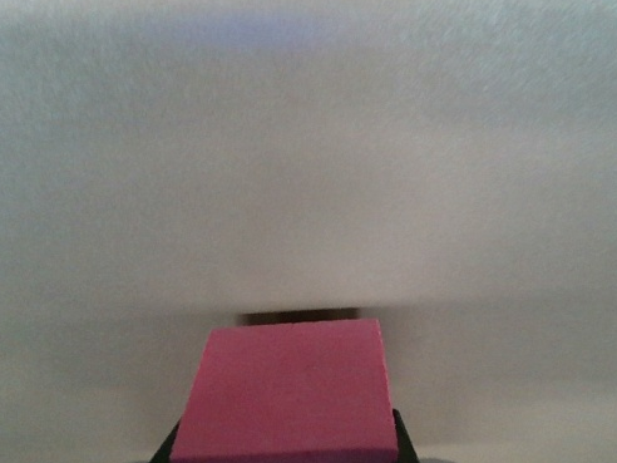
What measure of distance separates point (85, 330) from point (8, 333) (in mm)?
31

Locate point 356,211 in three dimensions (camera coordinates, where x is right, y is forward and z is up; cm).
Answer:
(1.6, 16.4, 0.7)

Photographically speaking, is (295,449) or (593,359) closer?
(295,449)

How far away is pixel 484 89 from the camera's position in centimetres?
14.7

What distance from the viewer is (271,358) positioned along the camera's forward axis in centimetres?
15.1

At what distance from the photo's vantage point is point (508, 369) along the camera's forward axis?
18.5 centimetres

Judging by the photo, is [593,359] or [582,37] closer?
[582,37]

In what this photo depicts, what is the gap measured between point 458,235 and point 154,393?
5.30 inches

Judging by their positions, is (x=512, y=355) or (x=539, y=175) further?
(x=512, y=355)

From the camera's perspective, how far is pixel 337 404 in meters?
0.132

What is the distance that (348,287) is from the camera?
0.572 ft

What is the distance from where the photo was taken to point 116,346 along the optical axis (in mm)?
188

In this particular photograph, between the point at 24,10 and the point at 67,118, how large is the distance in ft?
0.102

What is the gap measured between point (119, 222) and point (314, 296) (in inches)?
2.85

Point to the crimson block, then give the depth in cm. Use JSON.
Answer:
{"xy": [286, 432], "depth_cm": 12.4}

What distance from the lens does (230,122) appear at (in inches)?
6.08

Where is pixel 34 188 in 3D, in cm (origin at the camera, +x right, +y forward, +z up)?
(-9.2, 16.5, 1.4)

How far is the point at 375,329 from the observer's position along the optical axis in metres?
0.161
